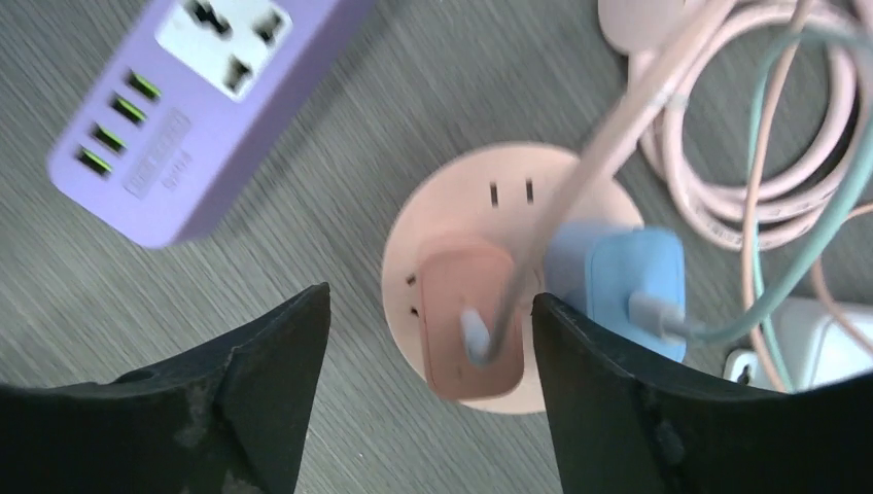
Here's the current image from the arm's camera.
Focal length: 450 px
Q: Which direction, left or right, is a sideways-moving arm going if it passes over the pink plug located at [468, 328] before the light-blue plug located at [628, 283]?
Options: left | right
A: right
Q: If the camera were centred on the light-blue plug located at [628, 283] and should pan to centre the round pink socket hub located at [452, 201], which pan direction would be an error, right or left?
Options: left | right
A: right
